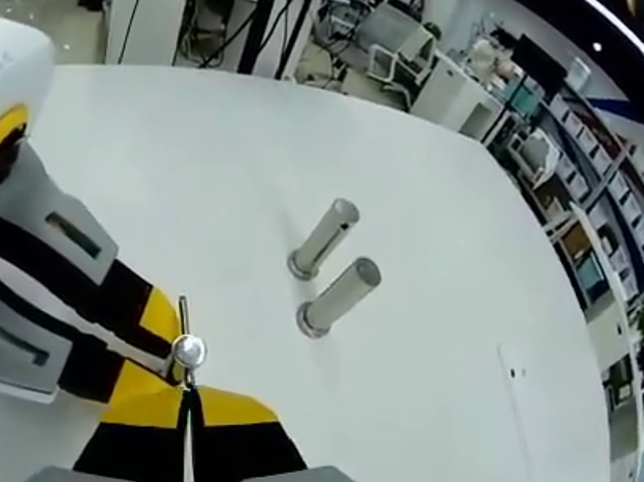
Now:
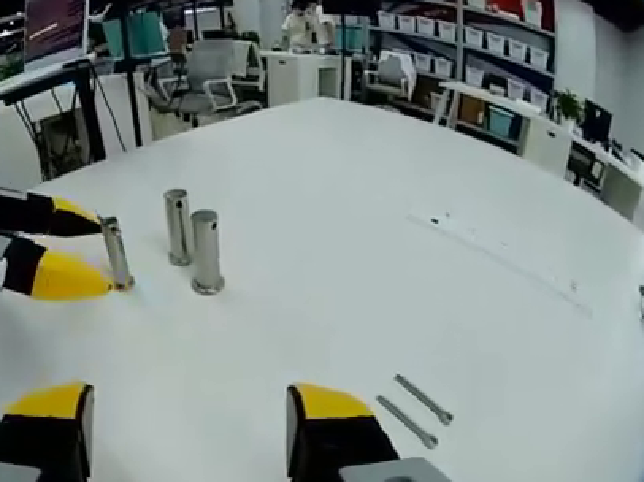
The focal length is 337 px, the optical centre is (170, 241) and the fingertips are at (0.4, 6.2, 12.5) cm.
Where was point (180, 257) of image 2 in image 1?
[301, 266]
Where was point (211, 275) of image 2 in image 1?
[324, 320]
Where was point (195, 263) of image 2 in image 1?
[318, 293]
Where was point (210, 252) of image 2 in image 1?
[344, 304]
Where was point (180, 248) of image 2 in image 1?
[310, 257]
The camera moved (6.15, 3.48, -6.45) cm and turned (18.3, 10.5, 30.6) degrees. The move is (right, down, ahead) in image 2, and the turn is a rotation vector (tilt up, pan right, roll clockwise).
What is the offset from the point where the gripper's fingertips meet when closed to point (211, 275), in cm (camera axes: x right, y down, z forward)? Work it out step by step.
Same point in image 1: (324, 320)
Lens distortion: too large to triangulate
Depth by eye ~ 25.5 cm
Right of the camera = (x - centre x) * depth / focal length = (211 - 170) * 25.5 / 337 = 3.1 cm
Down from the camera = (y - centre y) * depth / focal length = (275 - 241) * 25.5 / 337 = 2.6 cm
From the fingertips = (right, down, depth) - fingertips = (3.1, 2.6, 25.5) - (0.4, 6.2, 12.5) = (2.7, -3.6, 13.0) cm
Between the fingers? no
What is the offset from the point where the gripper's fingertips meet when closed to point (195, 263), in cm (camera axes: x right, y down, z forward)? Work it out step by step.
Same point in image 1: (318, 293)
Lens distortion: too large to triangulate
Depth by eye ~ 25.4 cm
Right of the camera = (x - centre x) * depth / focal length = (195 - 170) * 25.4 / 337 = 1.9 cm
Down from the camera = (y - centre y) * depth / focal length = (263 - 241) * 25.4 / 337 = 1.7 cm
From the fingertips = (right, down, depth) - fingertips = (1.9, 1.7, 25.4) - (0.4, 6.2, 12.5) = (1.5, -4.5, 12.9) cm
Between the fingers? no
